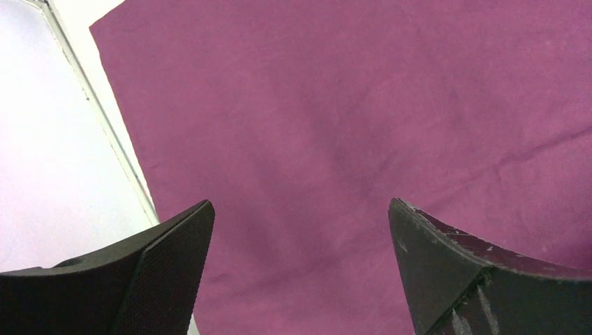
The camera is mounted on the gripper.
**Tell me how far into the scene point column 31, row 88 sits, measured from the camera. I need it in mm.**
I'd say 324 millimeters.

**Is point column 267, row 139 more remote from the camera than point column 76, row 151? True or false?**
False.

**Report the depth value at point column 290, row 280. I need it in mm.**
Close to 268 millimeters.

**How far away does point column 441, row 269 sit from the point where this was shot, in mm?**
Maybe 92 millimeters.

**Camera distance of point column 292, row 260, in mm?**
Roughly 267 millimeters.

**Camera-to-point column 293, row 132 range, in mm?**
Point column 293, row 132 sits about 265 millimeters away.

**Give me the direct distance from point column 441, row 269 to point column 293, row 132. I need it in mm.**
190 millimeters

